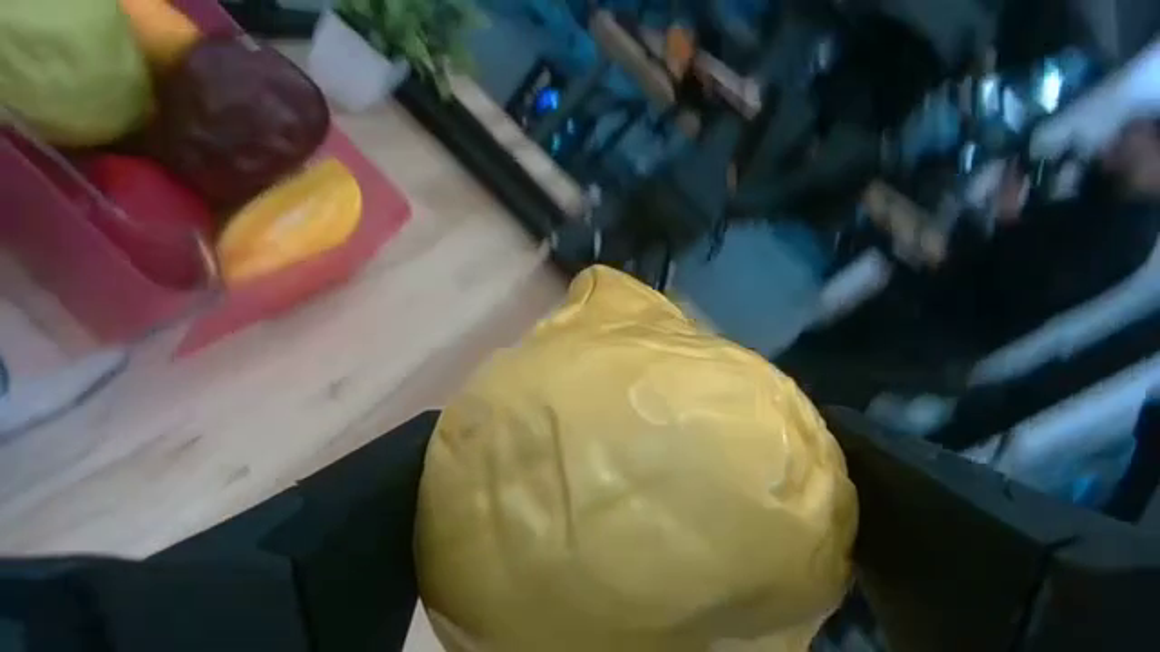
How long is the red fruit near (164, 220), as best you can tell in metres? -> Best guess, 0.077 m.
